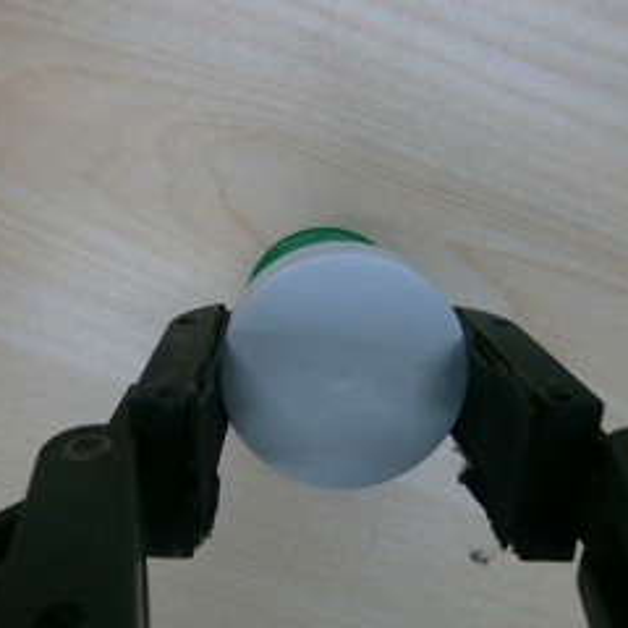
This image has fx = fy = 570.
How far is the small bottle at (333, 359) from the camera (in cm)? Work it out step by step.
Physical size ≈ 3.9 cm
Endpoints: (234, 310), (454, 420)
Size in pixels = √((454 - 234)² + (420 - 310)²) = 246 px
Distance = focal length · physical size / size in pixels = 570 · 3.9 / 246 = 9.0 cm
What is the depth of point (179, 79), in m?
0.146
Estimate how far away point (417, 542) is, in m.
0.170
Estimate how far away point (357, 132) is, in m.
0.147
